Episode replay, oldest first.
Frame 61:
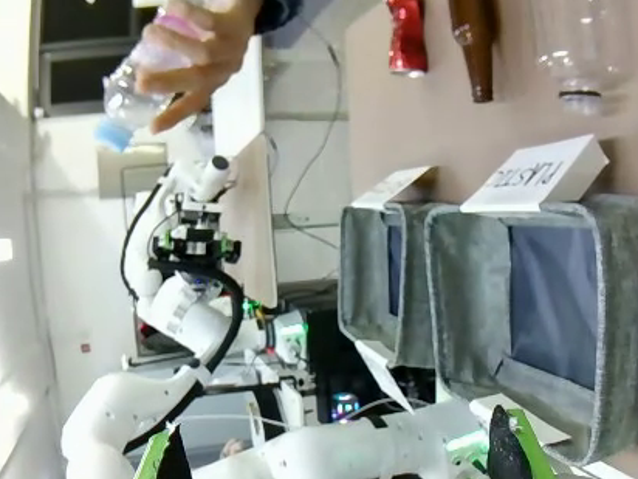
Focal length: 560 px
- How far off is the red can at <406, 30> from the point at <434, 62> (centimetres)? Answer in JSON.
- {"value_cm": 6}
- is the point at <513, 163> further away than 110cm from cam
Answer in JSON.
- {"value": false}
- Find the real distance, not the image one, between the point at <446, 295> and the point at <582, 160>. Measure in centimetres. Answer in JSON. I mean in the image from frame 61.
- {"value_cm": 26}
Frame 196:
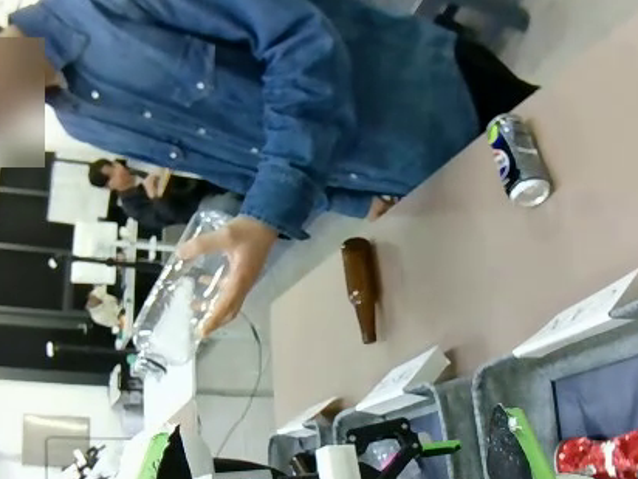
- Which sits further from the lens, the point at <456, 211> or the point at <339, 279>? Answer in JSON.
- {"value": "point at <339, 279>"}
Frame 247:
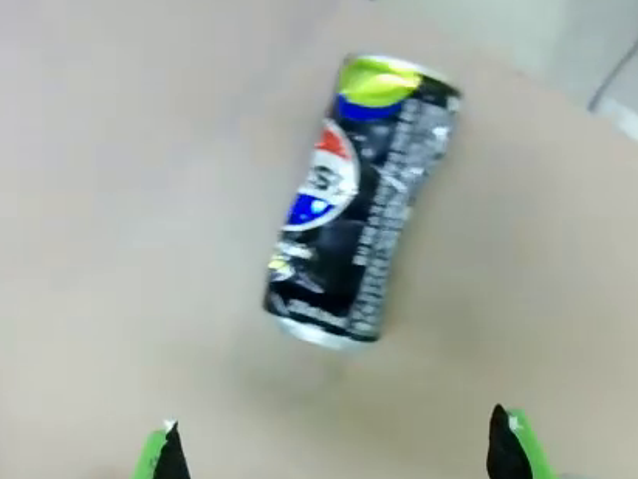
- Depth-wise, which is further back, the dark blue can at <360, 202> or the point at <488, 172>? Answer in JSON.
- {"value": "point at <488, 172>"}
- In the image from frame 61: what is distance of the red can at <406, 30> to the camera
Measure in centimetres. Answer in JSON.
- {"value_cm": 79}
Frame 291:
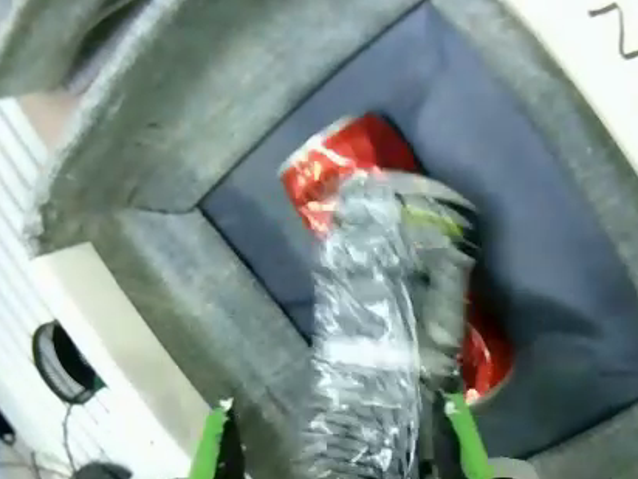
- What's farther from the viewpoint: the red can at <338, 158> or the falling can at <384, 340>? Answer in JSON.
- {"value": "red can"}
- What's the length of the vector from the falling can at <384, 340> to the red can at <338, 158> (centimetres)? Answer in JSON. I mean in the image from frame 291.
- {"value_cm": 9}
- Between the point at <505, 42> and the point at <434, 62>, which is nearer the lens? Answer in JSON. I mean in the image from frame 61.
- {"value": "point at <505, 42>"}
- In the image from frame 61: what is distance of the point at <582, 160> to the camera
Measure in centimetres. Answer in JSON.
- {"value_cm": 46}
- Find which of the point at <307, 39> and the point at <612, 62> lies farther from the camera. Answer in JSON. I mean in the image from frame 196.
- {"value": "point at <307, 39>"}
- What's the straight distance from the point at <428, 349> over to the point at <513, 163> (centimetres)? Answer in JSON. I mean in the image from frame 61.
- {"value_cm": 29}
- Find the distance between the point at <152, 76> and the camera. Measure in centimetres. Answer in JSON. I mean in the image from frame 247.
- {"value_cm": 26}
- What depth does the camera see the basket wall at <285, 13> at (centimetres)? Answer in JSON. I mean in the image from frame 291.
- {"value_cm": 23}
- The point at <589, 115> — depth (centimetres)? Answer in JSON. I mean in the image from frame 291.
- {"value_cm": 20}
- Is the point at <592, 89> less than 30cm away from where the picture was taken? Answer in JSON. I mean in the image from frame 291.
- {"value": true}
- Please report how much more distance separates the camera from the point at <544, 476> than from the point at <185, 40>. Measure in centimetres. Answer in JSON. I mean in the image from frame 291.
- {"value_cm": 5}
